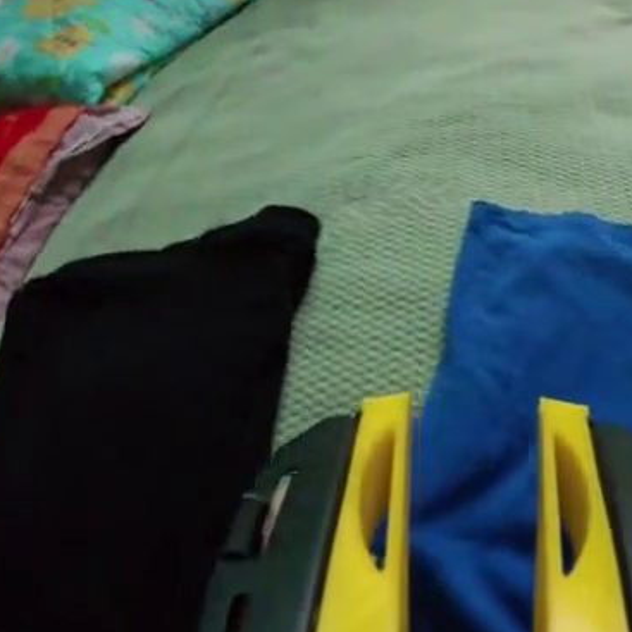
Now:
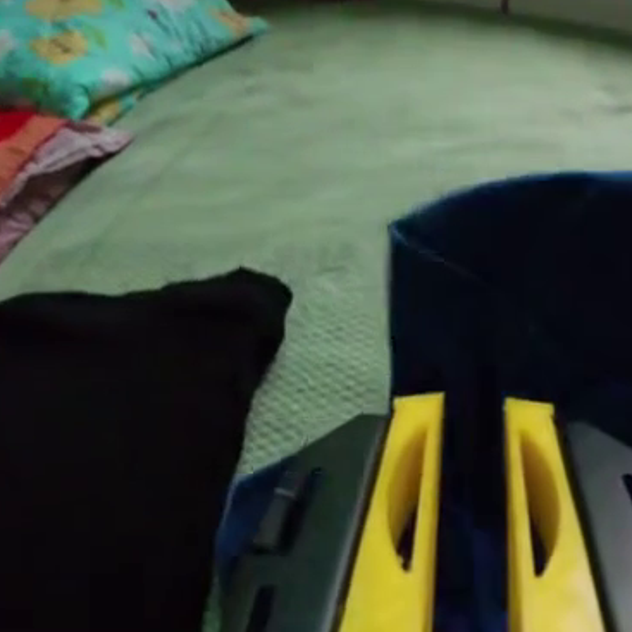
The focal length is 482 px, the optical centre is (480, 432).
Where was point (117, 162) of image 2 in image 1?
[141, 135]
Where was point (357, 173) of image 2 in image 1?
[370, 110]
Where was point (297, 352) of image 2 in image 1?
[330, 273]
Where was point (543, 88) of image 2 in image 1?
[546, 10]
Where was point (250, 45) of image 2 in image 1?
[251, 9]
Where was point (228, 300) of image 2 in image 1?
[261, 234]
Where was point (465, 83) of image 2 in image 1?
[467, 14]
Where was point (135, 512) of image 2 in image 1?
[197, 427]
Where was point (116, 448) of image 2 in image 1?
[175, 376]
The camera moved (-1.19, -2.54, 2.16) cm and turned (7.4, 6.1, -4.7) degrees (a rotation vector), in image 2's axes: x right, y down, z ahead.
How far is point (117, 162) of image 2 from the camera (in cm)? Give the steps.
In image 1: (141, 135)
Lens distortion: too large to triangulate
Depth ≈ 40.8 cm
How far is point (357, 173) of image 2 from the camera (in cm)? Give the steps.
In image 1: (370, 110)
Lens distortion: too large to triangulate
Depth ≈ 39.9 cm
